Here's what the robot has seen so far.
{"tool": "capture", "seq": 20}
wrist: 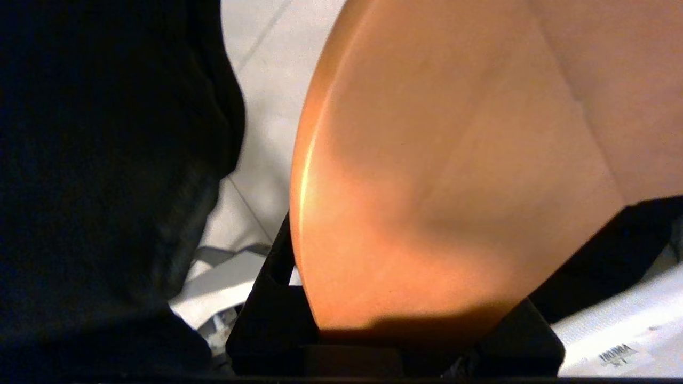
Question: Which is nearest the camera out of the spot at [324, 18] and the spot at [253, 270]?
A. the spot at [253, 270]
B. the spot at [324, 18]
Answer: A

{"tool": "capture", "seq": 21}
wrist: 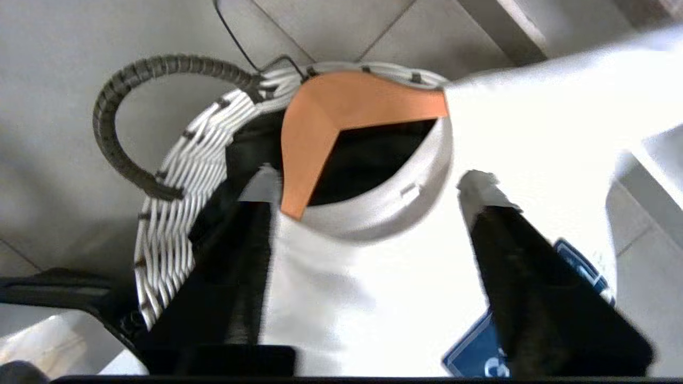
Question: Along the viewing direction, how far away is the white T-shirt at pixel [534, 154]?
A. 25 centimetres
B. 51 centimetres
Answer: A

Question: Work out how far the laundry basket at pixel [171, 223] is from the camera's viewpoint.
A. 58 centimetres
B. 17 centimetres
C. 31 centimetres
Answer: C

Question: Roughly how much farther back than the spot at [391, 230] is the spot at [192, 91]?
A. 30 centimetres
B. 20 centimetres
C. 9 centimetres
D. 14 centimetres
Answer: A

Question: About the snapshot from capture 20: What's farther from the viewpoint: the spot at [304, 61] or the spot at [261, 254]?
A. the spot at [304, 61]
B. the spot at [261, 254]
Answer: A

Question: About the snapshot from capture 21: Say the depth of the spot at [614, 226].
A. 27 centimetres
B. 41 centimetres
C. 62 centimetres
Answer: C

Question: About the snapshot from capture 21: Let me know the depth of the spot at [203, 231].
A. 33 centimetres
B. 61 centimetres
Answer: A

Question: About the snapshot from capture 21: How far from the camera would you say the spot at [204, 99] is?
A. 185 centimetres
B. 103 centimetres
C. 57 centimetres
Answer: C

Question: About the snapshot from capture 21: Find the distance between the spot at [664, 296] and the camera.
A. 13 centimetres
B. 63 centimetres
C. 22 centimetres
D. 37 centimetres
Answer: B

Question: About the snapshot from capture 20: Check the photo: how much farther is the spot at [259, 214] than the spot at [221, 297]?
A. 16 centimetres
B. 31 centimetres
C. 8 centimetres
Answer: B

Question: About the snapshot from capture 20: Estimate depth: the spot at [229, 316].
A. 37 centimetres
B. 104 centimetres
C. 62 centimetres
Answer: C

